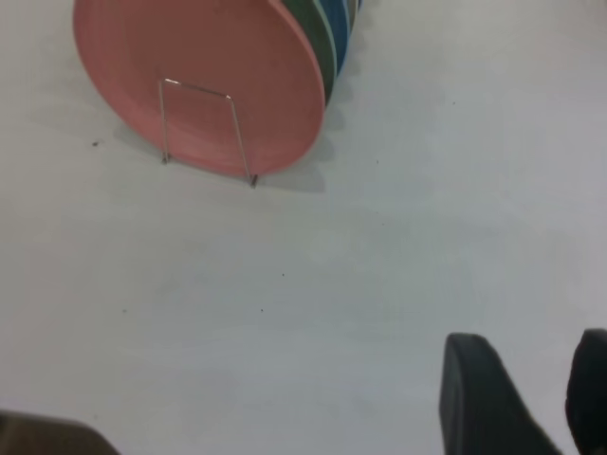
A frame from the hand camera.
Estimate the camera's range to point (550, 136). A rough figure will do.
56 cm.

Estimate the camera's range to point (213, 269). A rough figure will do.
48 cm.

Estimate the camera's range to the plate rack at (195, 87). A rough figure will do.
46 cm.

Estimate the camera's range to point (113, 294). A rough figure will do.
46 cm.

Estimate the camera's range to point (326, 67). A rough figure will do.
42 cm.

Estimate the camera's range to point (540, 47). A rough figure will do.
63 cm.

